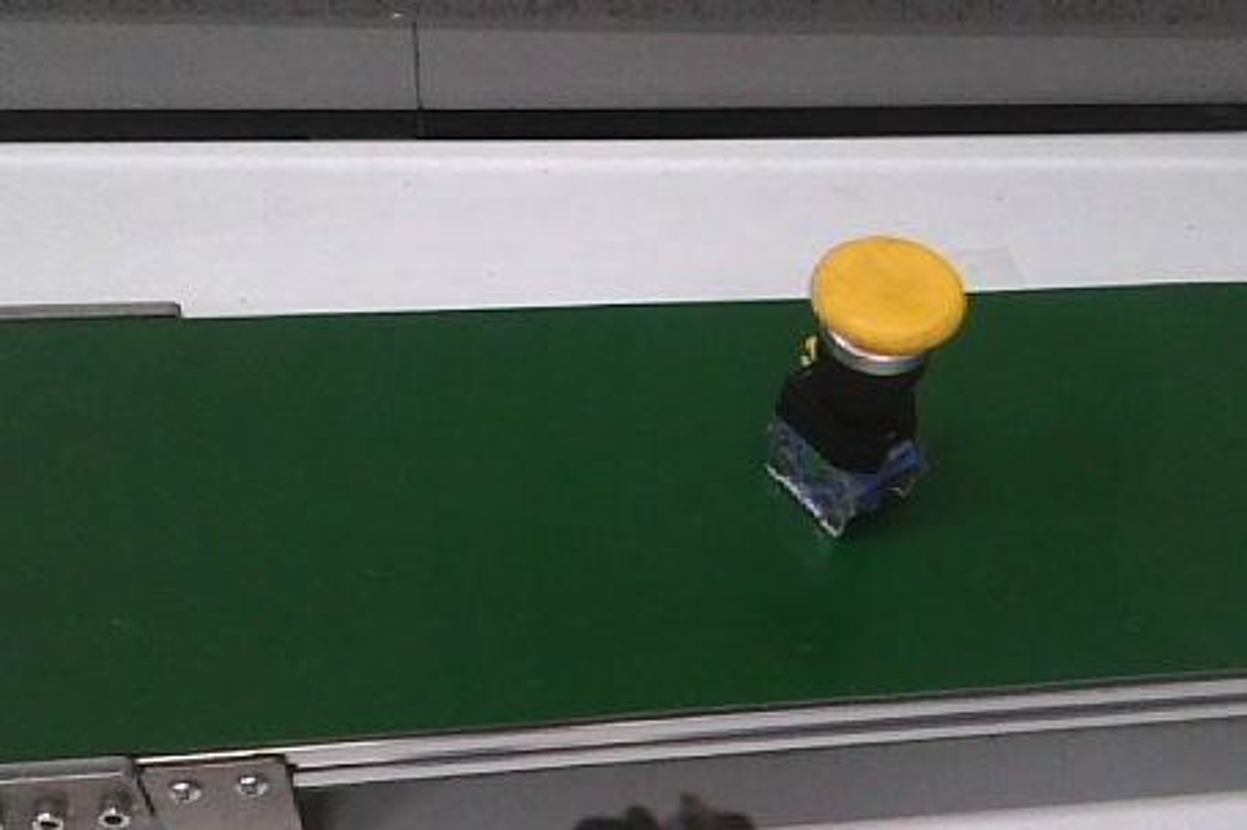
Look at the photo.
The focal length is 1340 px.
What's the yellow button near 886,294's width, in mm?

roughly 36 mm

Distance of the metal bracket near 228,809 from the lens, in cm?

roughly 33.6 cm

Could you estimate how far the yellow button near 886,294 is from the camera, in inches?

roughly 12.5 in

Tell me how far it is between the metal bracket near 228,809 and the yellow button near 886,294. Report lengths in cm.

roughly 20.4 cm

